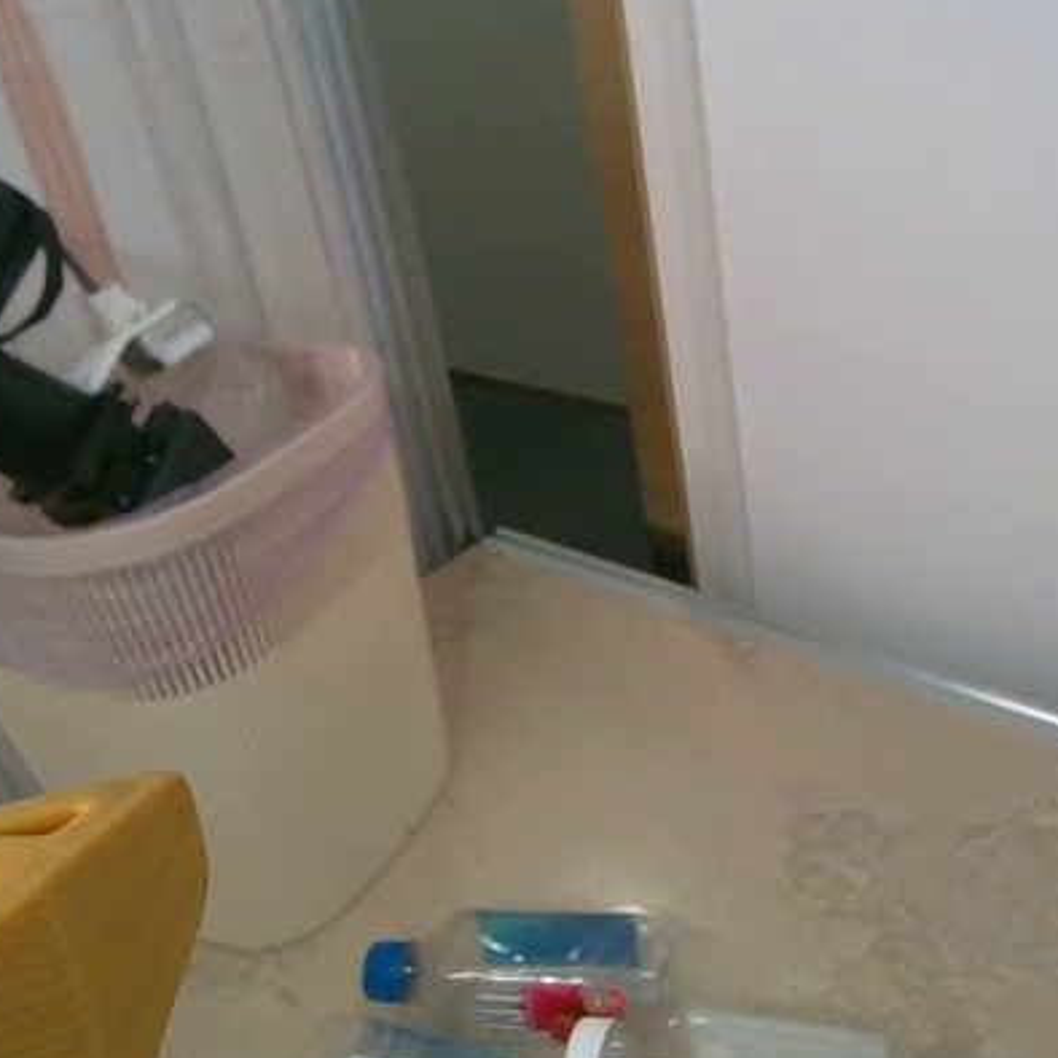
What's the grasp width for the bottle at (500, 973)?
(1) 0.064 m
(2) 0.133 m
(1) 0.064 m
Could you estimate how far the bottle at (500, 973) is from the camera?
(1) 0.294 m
(2) 0.084 m
(3) 0.550 m
(4) 0.157 m
(3) 0.550 m
Longest side of the bottle at (500, 973) — how long?
(1) 0.274 m
(2) 0.159 m
(2) 0.159 m
